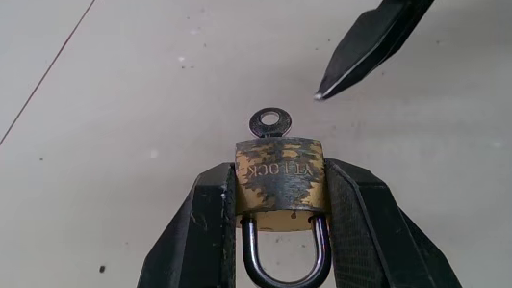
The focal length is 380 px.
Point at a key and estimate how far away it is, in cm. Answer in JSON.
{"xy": [268, 121], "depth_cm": 11.7}
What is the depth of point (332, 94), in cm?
15.5
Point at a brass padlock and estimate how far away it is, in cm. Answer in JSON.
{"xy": [279, 177], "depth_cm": 9.1}
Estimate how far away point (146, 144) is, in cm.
22.1
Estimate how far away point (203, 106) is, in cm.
23.9
